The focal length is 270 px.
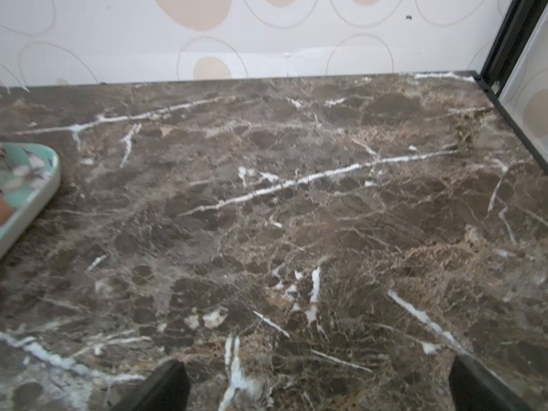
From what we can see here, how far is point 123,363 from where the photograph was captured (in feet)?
0.615

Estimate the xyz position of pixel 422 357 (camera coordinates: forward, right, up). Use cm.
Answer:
(15.6, 9.4, -9.0)

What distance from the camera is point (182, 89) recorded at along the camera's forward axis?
0.394 metres

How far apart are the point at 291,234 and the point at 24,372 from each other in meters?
0.186

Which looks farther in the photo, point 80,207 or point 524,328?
point 80,207

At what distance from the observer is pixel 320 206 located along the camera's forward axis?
0.791ft

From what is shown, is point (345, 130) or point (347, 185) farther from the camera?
point (345, 130)

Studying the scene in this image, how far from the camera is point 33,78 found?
1.561 feet

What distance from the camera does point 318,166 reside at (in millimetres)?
272

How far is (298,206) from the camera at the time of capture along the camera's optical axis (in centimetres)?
24.5

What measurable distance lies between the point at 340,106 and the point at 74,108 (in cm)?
32.9

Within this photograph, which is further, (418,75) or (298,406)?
(418,75)

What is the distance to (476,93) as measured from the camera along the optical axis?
31.5 cm

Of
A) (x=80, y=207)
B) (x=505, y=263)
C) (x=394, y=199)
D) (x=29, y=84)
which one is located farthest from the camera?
(x=29, y=84)

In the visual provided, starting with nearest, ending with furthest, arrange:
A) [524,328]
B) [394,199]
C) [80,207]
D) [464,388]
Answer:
1. [464,388]
2. [524,328]
3. [394,199]
4. [80,207]

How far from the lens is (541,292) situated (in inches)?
6.46

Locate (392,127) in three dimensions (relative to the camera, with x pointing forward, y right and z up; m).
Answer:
(0.295, 0.135, 0.083)

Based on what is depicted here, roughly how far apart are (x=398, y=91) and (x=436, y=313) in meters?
0.272

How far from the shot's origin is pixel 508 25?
0.330 m

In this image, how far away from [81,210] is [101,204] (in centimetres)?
1.6

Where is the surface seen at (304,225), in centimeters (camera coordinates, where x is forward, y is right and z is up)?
(23.1, 2.7, -1.6)

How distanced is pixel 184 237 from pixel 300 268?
0.331ft

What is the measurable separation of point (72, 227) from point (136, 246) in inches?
2.52
